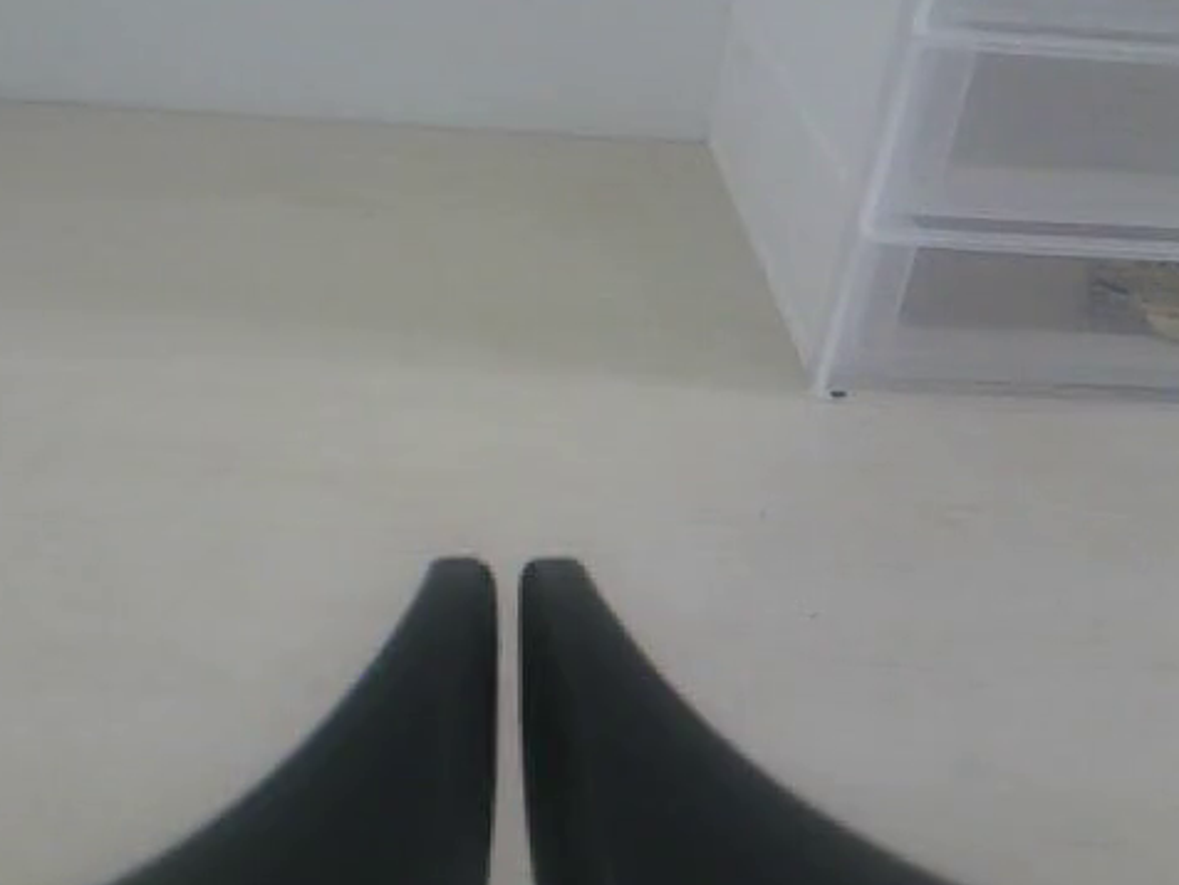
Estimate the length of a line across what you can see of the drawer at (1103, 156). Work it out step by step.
Actual size ≈ 6.7 cm
Endpoints: (1098, 230), (1110, 57)
Size in the image = √((1110 - 1098)² + (230 - 57)²) = 173 px
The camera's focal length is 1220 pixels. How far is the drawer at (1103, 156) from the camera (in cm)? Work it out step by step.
Depth = focal length · actual size / size in the image = 1220 · 6.7 / 173 = 47.2 cm
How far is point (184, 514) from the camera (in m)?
0.398
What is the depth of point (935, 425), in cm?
48.5
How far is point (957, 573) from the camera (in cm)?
41.0
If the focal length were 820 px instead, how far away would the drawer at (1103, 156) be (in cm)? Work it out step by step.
Depth = focal length · actual size / size in the image = 820 · 6.7 / 173 = 31.8 cm
